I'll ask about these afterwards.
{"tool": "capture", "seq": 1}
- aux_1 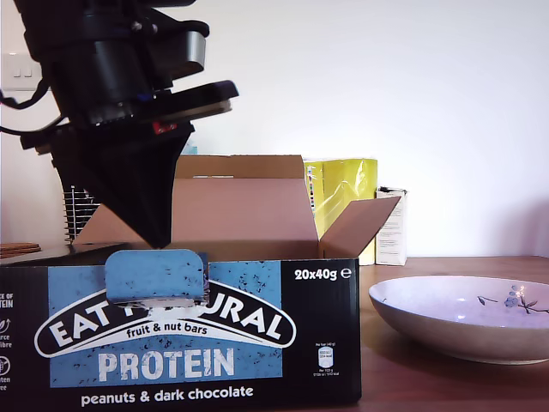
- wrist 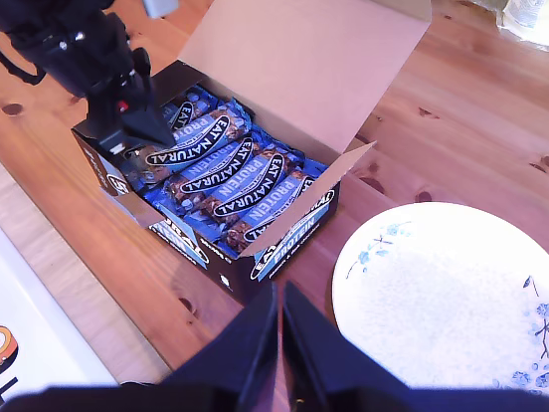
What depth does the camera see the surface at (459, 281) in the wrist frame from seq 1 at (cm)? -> Its depth is about 41.0 centimeters.
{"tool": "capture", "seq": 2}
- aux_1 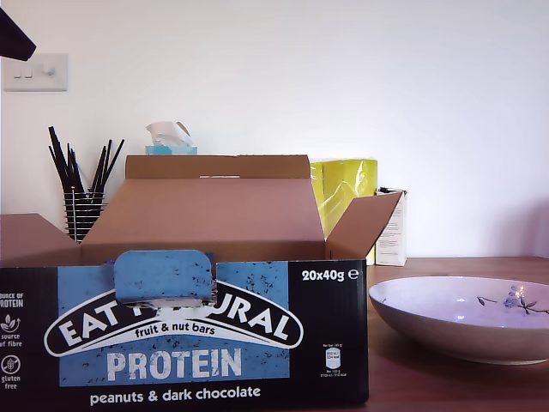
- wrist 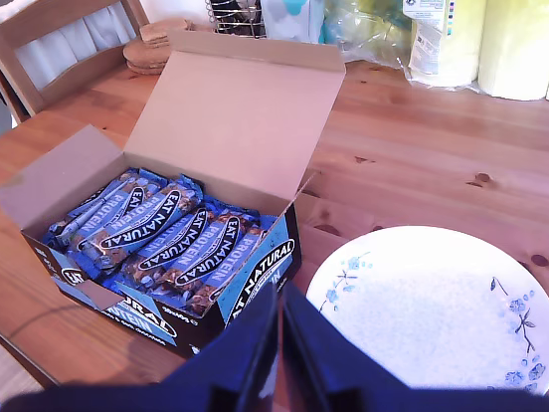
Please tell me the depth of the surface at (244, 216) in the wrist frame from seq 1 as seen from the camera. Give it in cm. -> Roughly 40.7 centimeters from the viewpoint.
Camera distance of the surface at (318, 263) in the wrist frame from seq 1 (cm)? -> I'd say 43.9 centimeters.
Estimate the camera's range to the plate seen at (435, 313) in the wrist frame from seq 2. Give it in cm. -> 40.0 centimeters or so.
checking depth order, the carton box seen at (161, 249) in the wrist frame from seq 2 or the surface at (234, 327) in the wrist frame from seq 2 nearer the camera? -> Closer: the surface at (234, 327) in the wrist frame from seq 2
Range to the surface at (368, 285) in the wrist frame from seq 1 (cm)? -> It's roughly 41.1 centimeters from the lens.
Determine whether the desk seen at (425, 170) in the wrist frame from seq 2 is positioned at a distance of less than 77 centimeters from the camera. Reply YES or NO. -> YES.
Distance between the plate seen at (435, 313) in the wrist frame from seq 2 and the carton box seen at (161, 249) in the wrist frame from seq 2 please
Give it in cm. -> 25.9 centimeters
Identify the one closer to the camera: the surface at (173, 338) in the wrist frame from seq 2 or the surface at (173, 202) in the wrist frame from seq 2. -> The nearer one is the surface at (173, 338) in the wrist frame from seq 2.
